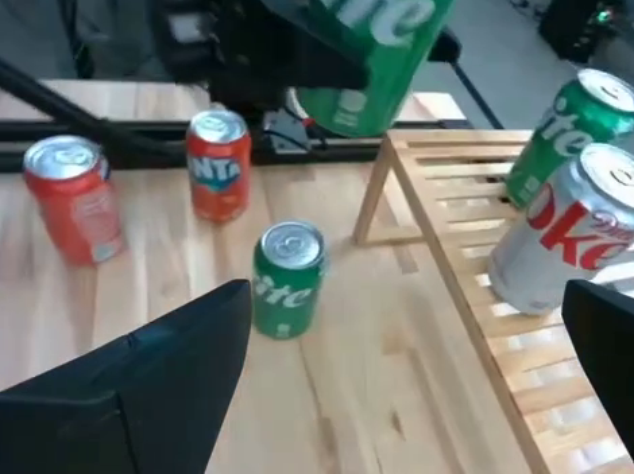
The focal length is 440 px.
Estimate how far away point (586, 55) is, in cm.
326.0
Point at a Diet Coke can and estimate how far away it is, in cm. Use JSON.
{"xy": [598, 202], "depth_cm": 24.6}
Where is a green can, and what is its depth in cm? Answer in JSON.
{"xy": [591, 116], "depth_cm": 32.6}
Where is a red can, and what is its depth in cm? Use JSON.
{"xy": [70, 185], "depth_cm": 37.1}
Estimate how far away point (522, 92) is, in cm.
275.2
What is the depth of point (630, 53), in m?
3.260
